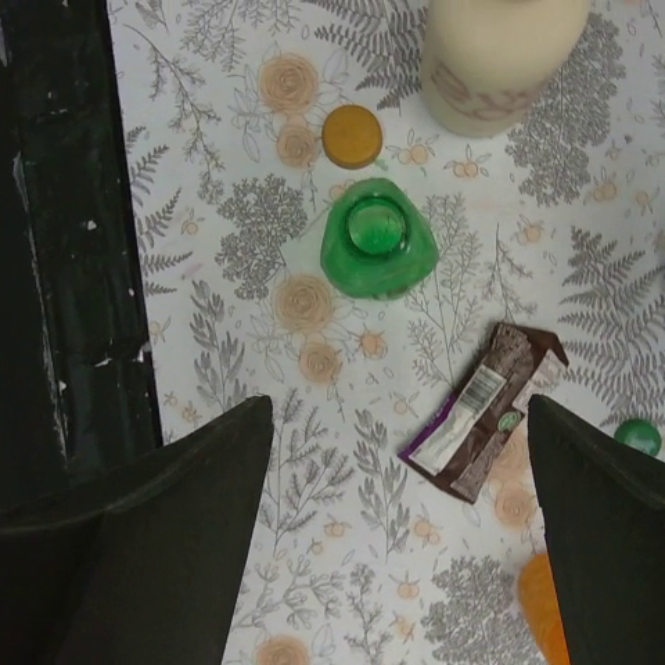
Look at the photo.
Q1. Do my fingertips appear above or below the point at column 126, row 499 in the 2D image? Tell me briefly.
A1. The fingertips appear above the point at column 126, row 499 in the 2D image.

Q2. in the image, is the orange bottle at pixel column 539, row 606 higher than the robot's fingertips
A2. No.

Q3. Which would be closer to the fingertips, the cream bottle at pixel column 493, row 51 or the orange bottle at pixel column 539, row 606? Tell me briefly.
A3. The nearer one: the cream bottle.

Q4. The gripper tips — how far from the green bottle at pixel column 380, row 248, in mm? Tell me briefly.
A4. Something like 88 millimetres.

